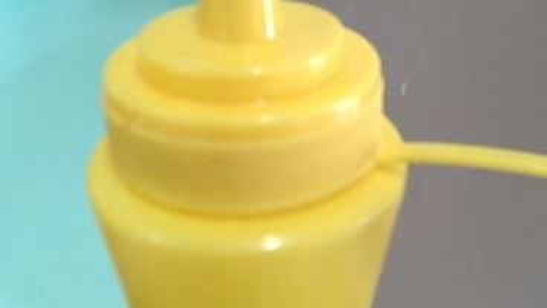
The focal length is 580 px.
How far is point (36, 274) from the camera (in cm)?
24.2
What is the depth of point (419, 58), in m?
0.289
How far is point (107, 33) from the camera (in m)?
0.273
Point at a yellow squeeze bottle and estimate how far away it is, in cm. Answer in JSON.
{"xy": [244, 201], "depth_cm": 6.3}
